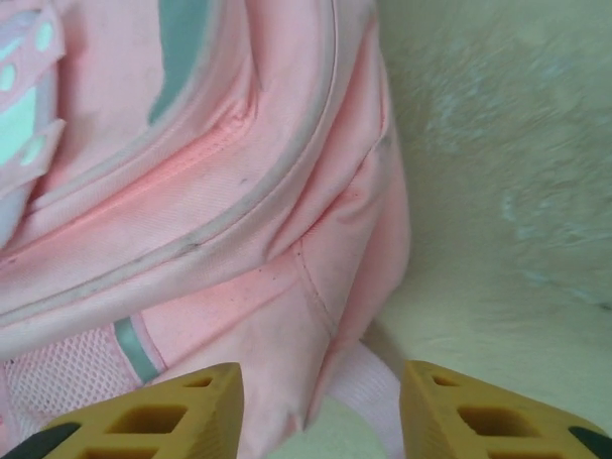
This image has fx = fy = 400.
| alignment offset from the tool axis to the pale strap at [368, 396] (inches; count right and down as positive) | 0.7, 2.4 |
| the pale strap at [368, 396] ahead of fingertips along the approach axis (inches) | 1.9 |
